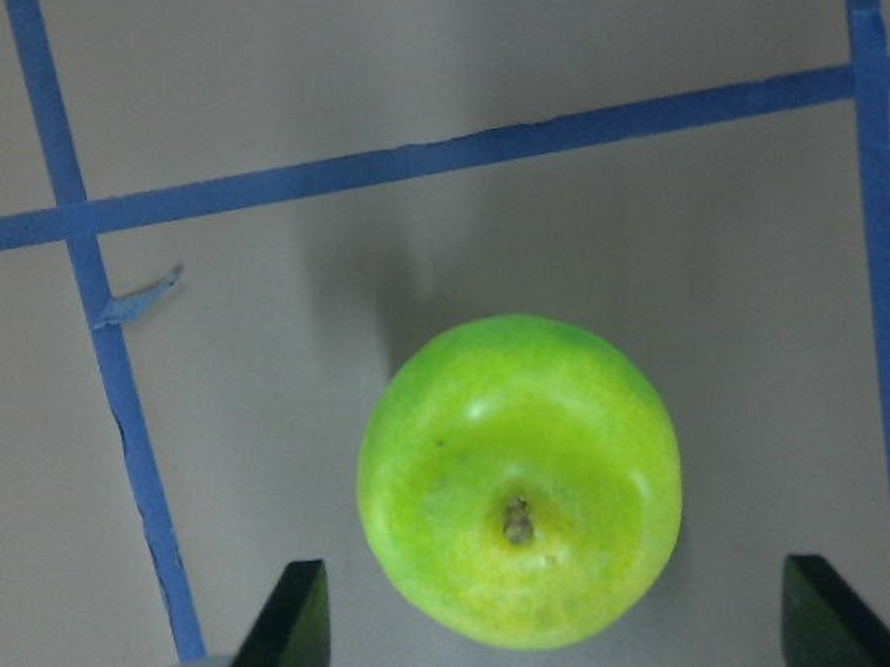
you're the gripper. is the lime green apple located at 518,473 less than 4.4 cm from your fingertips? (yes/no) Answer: yes
